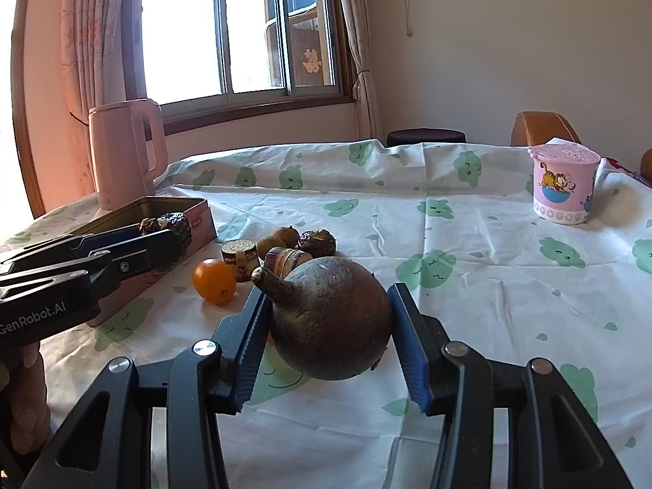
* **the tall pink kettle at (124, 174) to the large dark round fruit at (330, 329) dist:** 58.8 cm
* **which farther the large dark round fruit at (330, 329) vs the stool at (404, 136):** the stool
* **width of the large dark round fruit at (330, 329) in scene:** 4.3 cm
